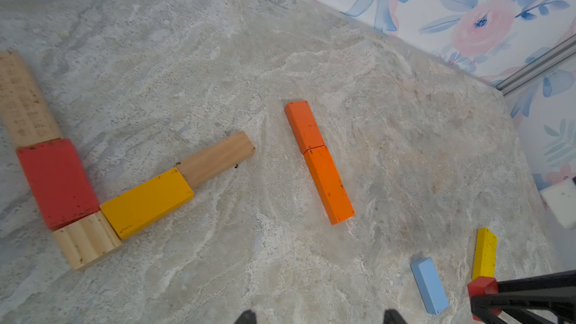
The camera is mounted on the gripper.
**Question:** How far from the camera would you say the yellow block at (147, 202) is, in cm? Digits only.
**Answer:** 20.4

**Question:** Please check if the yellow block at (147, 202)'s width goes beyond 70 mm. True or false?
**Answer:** False

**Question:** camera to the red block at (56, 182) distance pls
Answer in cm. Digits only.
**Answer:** 18.1

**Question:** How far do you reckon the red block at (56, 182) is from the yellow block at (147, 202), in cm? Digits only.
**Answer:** 5.7

